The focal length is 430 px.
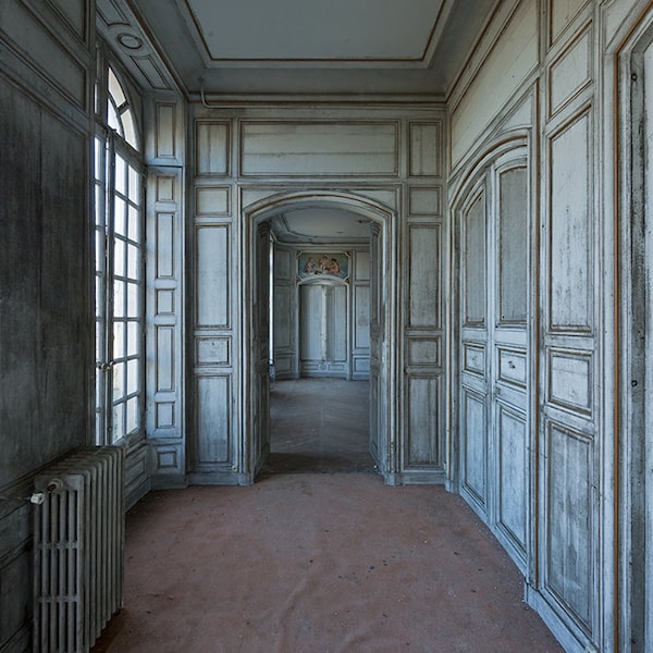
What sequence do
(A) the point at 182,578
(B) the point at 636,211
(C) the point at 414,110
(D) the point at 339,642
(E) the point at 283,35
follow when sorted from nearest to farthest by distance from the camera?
(B) the point at 636,211
(D) the point at 339,642
(A) the point at 182,578
(E) the point at 283,35
(C) the point at 414,110

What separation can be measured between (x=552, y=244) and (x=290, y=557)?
2.36 meters

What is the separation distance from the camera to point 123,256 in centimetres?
334

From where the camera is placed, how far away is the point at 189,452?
3846 millimetres

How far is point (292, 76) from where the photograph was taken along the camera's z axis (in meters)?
3.67

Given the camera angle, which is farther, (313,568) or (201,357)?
(201,357)

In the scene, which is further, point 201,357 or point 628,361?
point 201,357

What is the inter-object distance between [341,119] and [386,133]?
1.42ft

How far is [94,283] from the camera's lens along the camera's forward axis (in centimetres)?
233

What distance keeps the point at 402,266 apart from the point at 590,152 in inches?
84.1

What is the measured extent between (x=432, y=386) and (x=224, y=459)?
6.56ft

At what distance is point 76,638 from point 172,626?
0.45 m

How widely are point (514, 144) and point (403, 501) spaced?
274 centimetres

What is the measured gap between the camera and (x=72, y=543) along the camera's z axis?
5.82 feet

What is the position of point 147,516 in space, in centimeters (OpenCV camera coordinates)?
(-135, 144, 324)

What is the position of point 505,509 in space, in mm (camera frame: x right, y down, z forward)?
(1167, 1195, 2787)

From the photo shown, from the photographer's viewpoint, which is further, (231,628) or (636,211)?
(231,628)

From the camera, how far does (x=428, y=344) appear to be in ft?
12.8

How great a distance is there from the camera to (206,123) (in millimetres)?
3867

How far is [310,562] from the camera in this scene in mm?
2633

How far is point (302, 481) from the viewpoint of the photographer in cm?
389

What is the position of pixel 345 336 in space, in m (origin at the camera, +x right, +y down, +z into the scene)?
(0.49, 0.27, 11.04)

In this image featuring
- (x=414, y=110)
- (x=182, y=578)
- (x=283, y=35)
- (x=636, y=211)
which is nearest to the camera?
(x=636, y=211)
